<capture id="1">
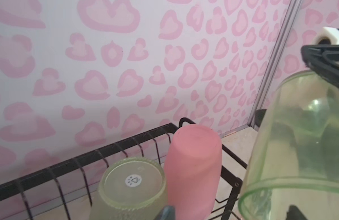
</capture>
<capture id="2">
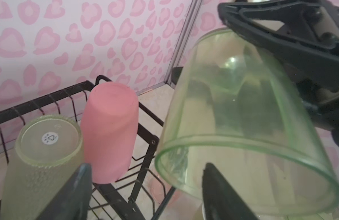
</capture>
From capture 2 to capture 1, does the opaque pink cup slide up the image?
No

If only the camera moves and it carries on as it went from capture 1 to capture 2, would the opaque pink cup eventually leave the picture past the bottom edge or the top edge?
The top edge

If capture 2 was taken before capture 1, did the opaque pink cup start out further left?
Yes

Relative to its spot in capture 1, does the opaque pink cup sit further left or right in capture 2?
Left

